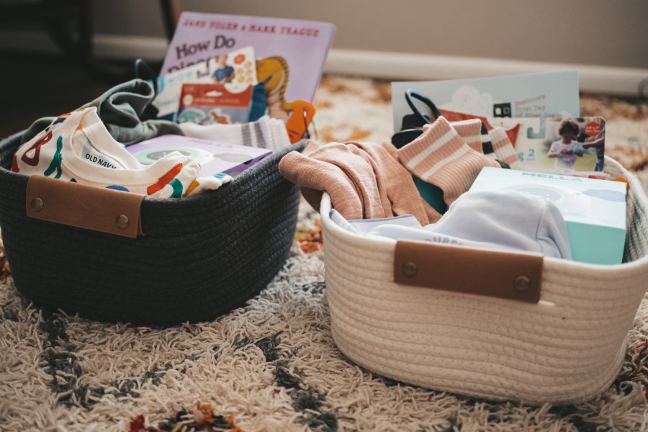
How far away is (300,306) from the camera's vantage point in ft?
2.82

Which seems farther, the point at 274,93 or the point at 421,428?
the point at 274,93

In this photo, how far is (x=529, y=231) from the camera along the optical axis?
66 cm

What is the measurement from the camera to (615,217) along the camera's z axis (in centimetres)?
68

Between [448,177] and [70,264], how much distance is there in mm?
527

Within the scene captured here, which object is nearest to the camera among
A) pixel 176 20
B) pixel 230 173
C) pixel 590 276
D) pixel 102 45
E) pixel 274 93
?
pixel 590 276

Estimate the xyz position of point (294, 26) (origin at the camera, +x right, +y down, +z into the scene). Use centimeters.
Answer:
(-6, -36, 111)

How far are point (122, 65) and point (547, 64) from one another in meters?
1.44

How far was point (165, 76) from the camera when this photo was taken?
1.11m

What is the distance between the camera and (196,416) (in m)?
0.65

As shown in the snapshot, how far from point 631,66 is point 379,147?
127cm

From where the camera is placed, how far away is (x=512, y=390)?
0.67m

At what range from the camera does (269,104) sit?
1.07 m

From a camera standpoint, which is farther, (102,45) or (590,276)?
(102,45)

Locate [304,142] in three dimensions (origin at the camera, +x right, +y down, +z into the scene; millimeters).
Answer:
(-30, -116, 937)

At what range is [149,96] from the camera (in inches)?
37.8

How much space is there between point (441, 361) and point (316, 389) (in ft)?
0.49

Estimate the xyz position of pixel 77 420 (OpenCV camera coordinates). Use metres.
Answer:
(-0.27, 0.23, 0.65)

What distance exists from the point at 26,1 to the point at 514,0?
170 centimetres

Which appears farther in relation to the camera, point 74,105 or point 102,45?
point 102,45

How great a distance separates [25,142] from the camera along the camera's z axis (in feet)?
2.72

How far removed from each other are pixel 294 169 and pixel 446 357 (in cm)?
31

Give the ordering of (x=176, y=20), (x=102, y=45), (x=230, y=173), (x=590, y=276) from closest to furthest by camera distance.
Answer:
(x=590, y=276)
(x=230, y=173)
(x=176, y=20)
(x=102, y=45)
